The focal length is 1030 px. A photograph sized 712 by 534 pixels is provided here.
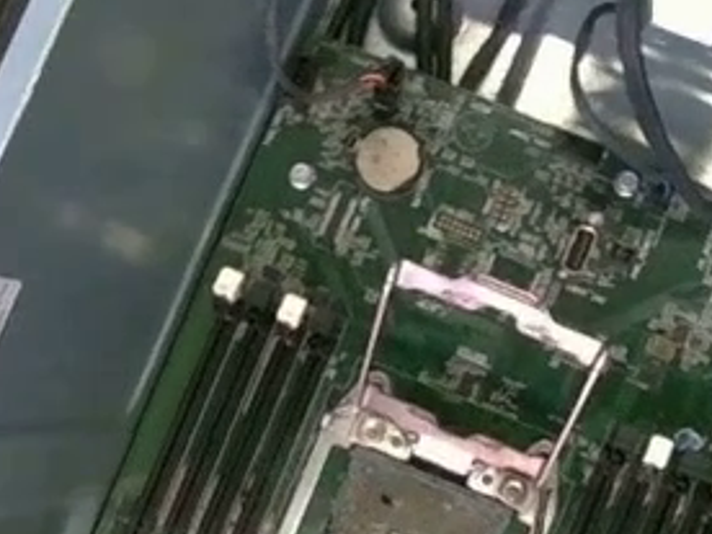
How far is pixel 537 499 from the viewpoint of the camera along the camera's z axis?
0.30m

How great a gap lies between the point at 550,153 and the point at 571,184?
0.01 m

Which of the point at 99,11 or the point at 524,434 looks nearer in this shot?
the point at 99,11

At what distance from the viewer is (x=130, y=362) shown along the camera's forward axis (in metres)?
0.30

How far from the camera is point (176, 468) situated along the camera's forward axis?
1.050 feet

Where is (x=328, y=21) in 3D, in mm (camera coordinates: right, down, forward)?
(-8, -81, 346)

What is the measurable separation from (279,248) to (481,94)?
8.3 centimetres

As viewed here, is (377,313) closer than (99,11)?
No

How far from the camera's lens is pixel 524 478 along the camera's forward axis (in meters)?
0.30

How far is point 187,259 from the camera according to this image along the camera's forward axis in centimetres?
31.7

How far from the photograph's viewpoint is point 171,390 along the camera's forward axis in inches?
12.76

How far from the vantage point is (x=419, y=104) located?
32.5 cm

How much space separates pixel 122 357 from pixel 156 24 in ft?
0.35

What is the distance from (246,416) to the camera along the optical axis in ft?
1.03

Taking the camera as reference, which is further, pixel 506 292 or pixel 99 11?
pixel 506 292

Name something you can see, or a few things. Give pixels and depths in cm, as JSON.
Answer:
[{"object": "cpu cover", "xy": [473, 297], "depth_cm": 31.2}]

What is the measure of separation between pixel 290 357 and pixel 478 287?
0.201ft

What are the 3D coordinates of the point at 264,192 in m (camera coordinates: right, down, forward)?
(-0.028, -0.023, 0.328)
